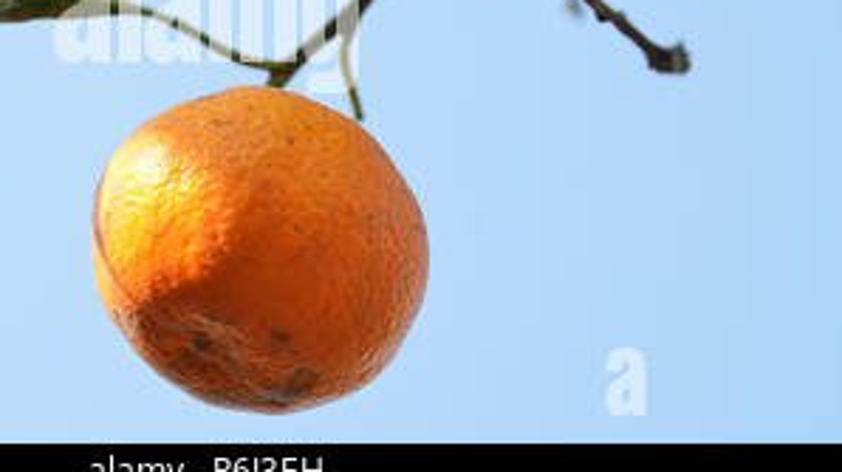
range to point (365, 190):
379 mm.
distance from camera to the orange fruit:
367 mm.
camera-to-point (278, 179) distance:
373 mm.
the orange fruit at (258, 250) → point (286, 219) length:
8 mm.
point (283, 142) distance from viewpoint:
379 mm.
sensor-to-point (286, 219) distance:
369 mm.
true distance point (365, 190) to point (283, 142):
17 mm.
